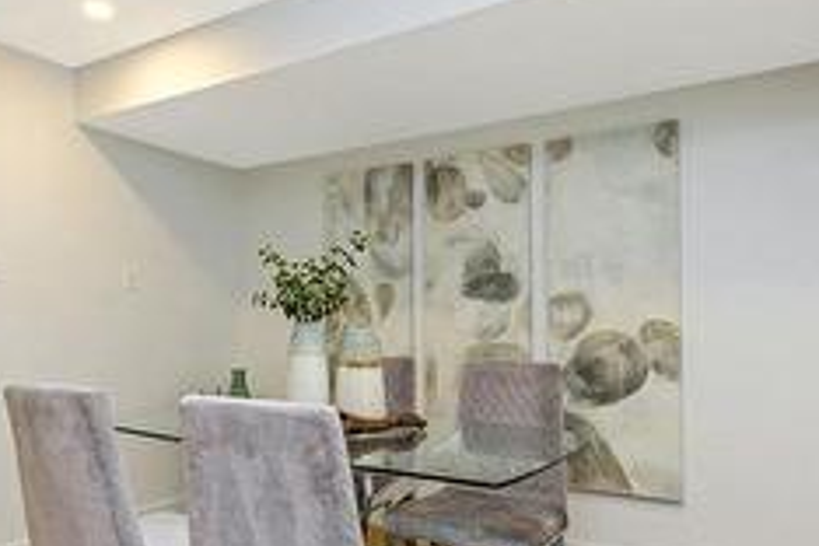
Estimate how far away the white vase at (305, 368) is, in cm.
218.8
